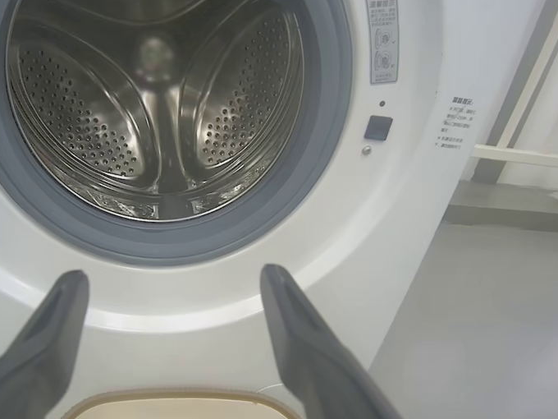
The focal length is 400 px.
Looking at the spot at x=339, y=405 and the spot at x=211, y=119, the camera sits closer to the spot at x=339, y=405.
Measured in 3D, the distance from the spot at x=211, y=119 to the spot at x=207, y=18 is 15.8 centimeters.
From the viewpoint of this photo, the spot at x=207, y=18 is 63.5 centimeters away.
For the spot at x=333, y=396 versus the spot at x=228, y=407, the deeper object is the spot at x=228, y=407.
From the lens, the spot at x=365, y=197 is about 44.6 centimeters away.
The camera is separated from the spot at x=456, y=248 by 135.6 centimeters.
